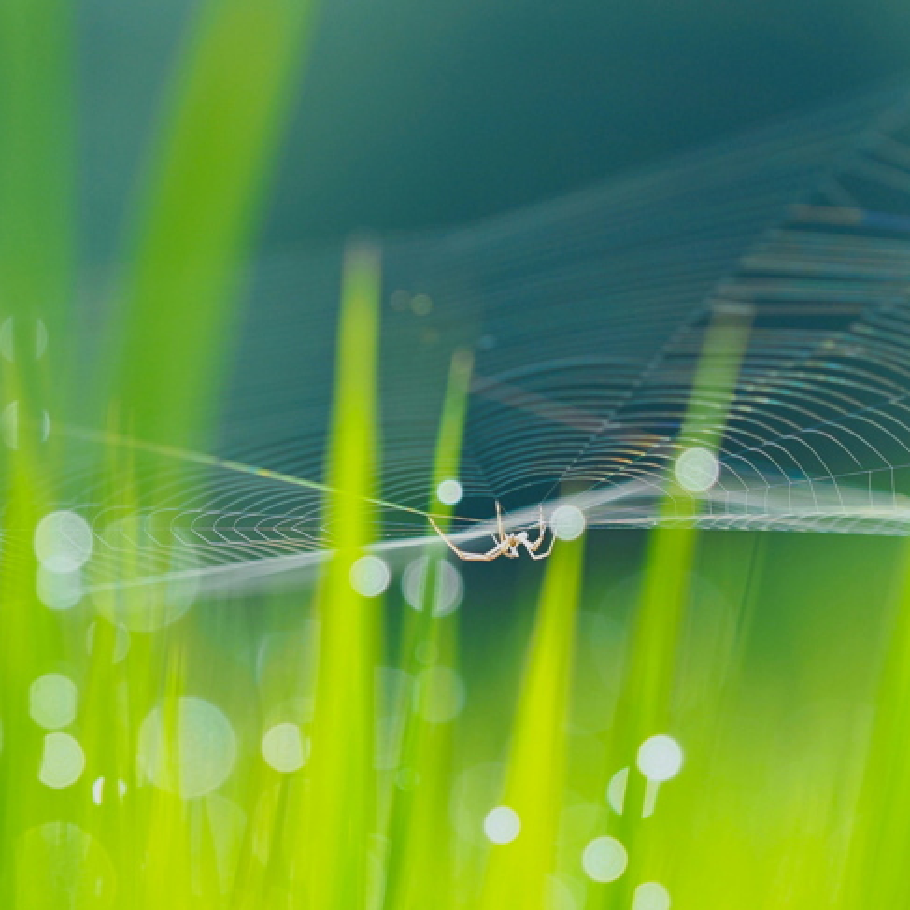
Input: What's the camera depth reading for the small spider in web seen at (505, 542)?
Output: About 0.176m
